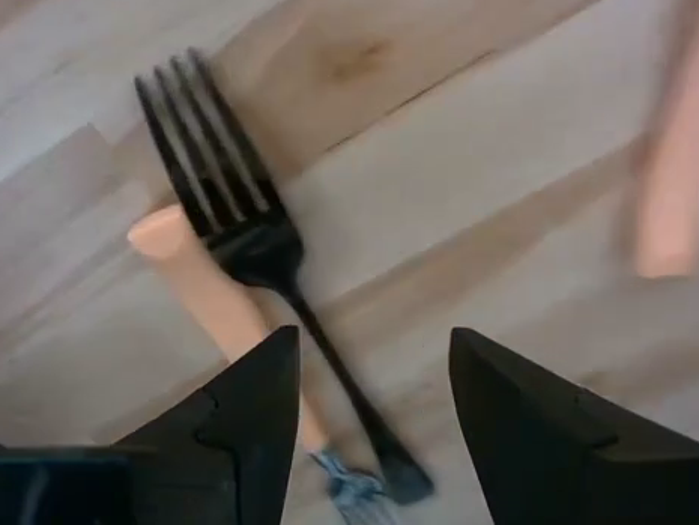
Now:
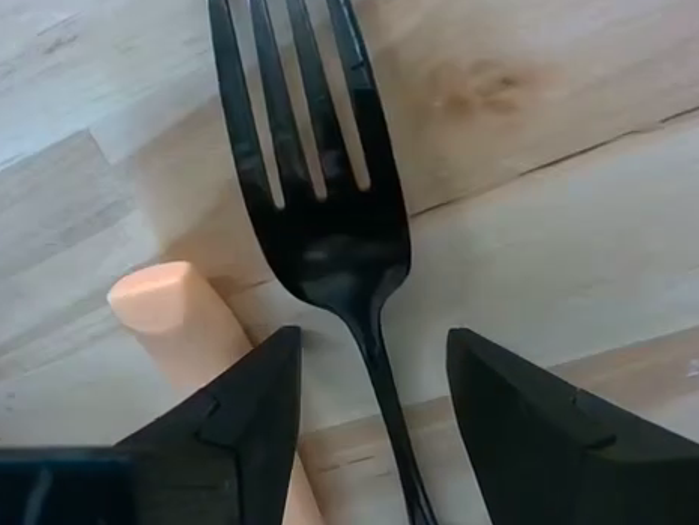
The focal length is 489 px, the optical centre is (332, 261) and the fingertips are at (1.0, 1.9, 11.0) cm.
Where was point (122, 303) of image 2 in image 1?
[140, 237]
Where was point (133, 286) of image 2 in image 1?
[144, 225]
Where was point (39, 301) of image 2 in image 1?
[65, 261]
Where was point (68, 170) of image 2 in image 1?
[78, 154]
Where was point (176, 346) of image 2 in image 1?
[178, 269]
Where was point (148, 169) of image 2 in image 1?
[137, 144]
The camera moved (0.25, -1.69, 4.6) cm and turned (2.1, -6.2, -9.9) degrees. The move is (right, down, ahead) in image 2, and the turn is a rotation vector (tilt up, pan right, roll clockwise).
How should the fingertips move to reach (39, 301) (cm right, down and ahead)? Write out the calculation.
Same point in image 1: (65, 261)
Lens distortion: small
Without the rotation = (65, 261) rotated by (-2.1, 6.2, 9.9) degrees = (132, 239)
Parallax in x = 132 − 39 = 93 px
Pixels from centre = 132 − 332 = -200 px
Depth = (focal length × move right − pixels from centre × move ahead) / parallax = (489 × 0.25 − (-200) × 4.6) / 93 = (122.25 − (-920)) / 93 = 1042.25 / 93 = 11.2 cm
Right of the camera = (x − centre x) × depth / focal length = (39 − 332) × 11.2 / 489 = -6.7 cm
Down from the camera = (y − centre y) × depth / focal length = (301 − 261) × 11.2 / 489 = 0.9 cm
From the fingertips = (right, down, depth) − fingertips = (-6.7, 0.9, 11.2) − (1.0, 1.9, 11.0) = (-7.7, -1.0, 0.2) cm
Would the fingertips close on that exact spot? no
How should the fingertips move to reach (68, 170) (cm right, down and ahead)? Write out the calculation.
Same point in image 1: (78, 154)
Lens distortion: small
Without the rotation = (78, 154) rotated by (-2.1, 6.2, 9.9) degrees = (162, 142)
Parallax in x = 162 − 68 = 94 px
Pixels from centre = 162 − 332 = -170 px
Depth = (focal length × move right − pixels from centre × move ahead) / parallax = (489 × 0.25 − (-170) × 4.6) / 94 = (122.25 − (-782)) / 94 = 904.25 / 94 = 9.6 cm
Right of the camera = (x − centre x) × depth / focal length = (68 − 332) × 9.6 / 489 = -5.2 cm
Down from the camera = (y − centre y) × depth / focal length = (170 − 261) × 9.6 / 489 = -1.8 cm
From the fingertips = (right, down, depth) − fingertips = (-5.2, -1.8, 9.6) − (1.0, 1.9, 11.0) = (-6.2, -3.7, -1.4) cm
Would the fingertips close on that exact spot? no
